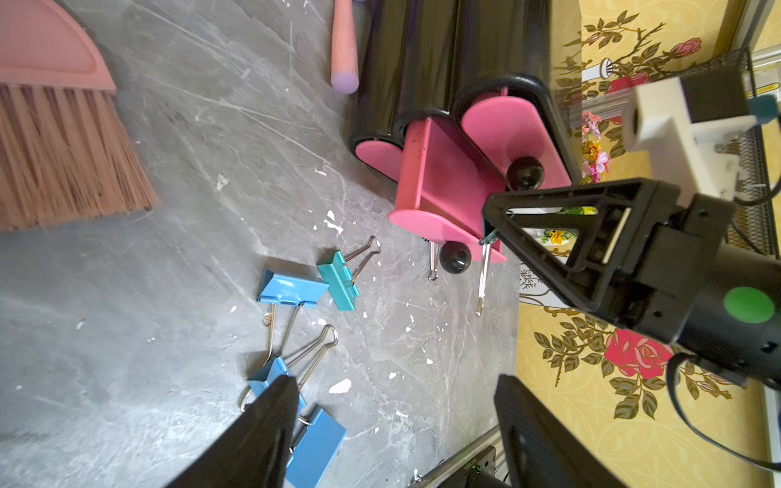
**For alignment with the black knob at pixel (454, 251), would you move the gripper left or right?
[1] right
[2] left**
[1]

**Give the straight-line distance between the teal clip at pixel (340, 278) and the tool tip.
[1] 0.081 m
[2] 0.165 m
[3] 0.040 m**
[2]

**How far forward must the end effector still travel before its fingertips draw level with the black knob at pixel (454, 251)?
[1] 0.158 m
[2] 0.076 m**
[1]

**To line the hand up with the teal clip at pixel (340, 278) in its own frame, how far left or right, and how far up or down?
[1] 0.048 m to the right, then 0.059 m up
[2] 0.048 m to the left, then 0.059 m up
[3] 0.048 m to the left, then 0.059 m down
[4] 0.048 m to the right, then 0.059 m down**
[3]

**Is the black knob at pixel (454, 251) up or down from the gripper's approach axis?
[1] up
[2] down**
[2]

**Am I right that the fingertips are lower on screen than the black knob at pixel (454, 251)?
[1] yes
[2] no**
[1]

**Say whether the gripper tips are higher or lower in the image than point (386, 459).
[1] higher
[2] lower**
[1]

